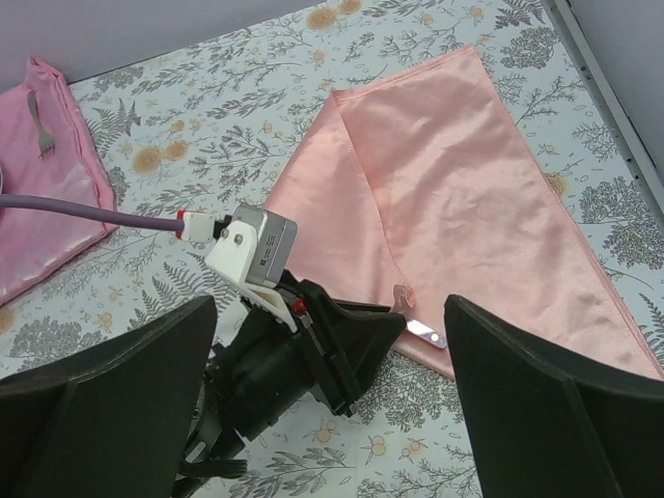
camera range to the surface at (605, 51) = 42.0cm
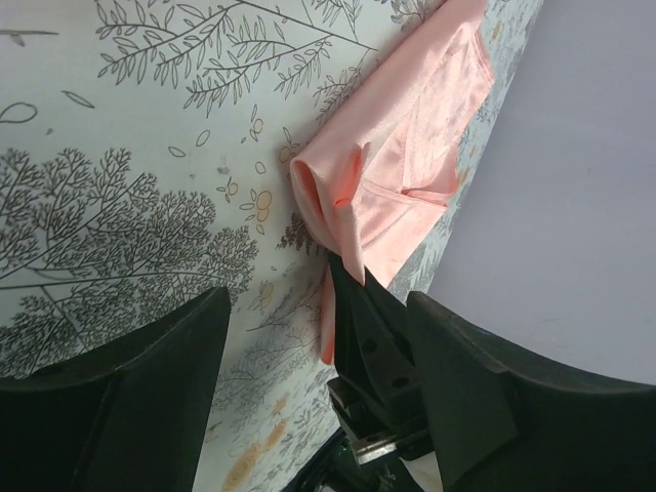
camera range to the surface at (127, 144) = 12.2cm
